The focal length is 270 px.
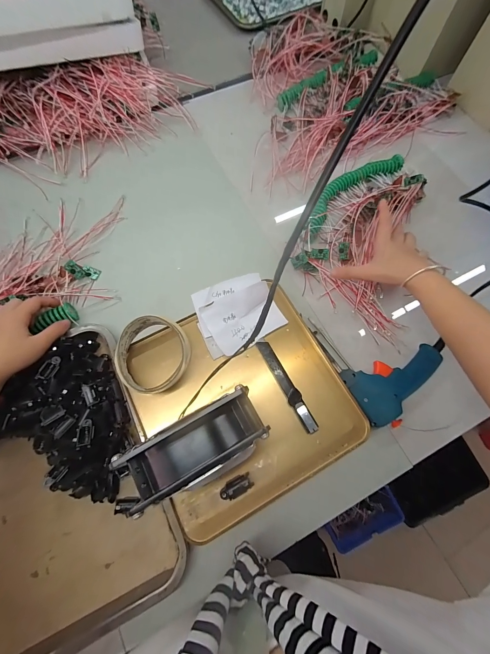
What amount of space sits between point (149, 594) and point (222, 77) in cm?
92.2

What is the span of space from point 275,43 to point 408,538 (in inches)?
54.49

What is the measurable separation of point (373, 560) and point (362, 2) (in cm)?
144.2

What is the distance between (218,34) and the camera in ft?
2.177

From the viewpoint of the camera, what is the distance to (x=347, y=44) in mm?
607

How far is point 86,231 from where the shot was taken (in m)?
0.473

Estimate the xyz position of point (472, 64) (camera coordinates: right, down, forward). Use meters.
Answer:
(0.447, -0.516, 0.537)

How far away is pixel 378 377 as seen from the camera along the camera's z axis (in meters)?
0.384

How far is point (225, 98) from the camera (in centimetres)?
59.8

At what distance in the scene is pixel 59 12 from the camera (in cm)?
46.9

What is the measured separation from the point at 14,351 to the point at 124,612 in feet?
1.060

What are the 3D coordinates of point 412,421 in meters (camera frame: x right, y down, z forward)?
(0.240, 0.135, 0.392)

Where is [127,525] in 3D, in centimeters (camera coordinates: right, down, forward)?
(-14.3, 24.2, 33.4)

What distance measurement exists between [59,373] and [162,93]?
562mm

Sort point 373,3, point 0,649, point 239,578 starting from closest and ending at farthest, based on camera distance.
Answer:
point 239,578 → point 0,649 → point 373,3

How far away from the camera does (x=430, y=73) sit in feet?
1.941

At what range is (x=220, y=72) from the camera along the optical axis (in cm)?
62.3

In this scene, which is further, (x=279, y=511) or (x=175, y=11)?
(x=175, y=11)

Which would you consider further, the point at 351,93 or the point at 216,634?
the point at 351,93

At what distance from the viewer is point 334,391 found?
33.4cm

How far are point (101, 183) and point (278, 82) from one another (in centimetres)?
44.0

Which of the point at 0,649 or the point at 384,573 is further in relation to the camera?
the point at 384,573

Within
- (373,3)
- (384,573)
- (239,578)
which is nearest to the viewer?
(239,578)
